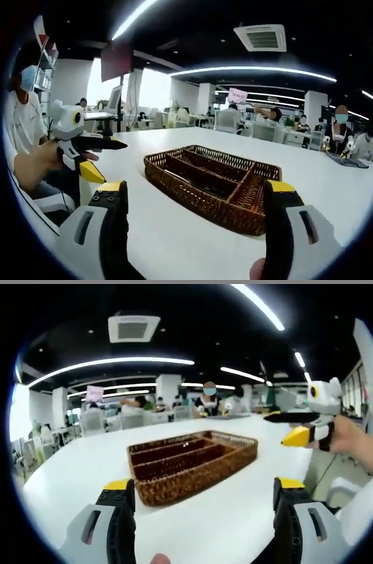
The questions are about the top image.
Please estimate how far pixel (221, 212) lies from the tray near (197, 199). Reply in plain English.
Around 0.05 metres.

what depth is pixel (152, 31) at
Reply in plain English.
Maybe 2.37 metres.

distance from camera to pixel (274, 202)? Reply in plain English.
That's 0.06 metres.

